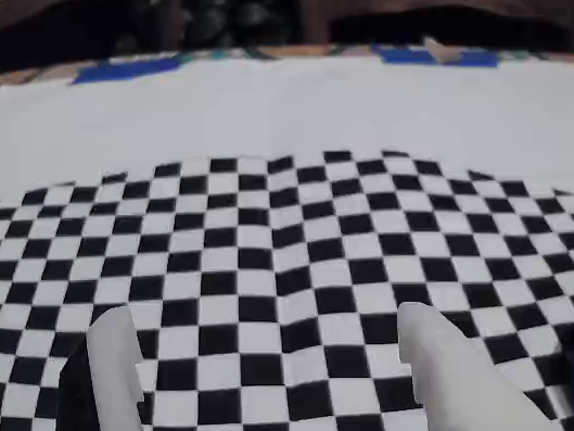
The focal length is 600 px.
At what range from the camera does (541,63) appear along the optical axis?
61.5cm

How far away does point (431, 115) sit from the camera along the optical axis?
487mm

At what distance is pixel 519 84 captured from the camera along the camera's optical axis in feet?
1.83

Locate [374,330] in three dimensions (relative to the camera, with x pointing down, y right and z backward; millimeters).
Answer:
(57, 43, -287)

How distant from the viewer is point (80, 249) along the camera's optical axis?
0.35 m

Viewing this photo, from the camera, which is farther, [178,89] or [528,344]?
[178,89]

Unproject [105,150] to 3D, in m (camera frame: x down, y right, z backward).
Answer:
(-0.052, -0.146, -0.452)

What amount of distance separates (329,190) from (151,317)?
0.15 meters

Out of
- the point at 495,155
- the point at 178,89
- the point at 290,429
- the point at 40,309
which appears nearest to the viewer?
the point at 290,429

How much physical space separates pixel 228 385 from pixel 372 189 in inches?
7.02

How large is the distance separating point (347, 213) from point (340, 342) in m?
0.11

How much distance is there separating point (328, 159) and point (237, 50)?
25.8 cm

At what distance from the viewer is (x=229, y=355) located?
276mm

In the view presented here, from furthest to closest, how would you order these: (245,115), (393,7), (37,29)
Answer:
(37,29) > (393,7) > (245,115)

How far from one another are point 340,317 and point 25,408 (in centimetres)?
16.9

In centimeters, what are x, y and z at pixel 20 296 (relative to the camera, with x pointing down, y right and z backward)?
(4.7, -16.0, -31.3)

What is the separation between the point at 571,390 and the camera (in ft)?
0.80

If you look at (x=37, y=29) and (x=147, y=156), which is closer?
(x=147, y=156)

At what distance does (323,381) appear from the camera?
261mm

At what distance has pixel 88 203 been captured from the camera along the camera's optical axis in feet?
1.28

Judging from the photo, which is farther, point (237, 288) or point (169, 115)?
point (169, 115)

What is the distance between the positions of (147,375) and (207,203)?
0.481 feet

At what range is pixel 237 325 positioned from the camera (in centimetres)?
29.3
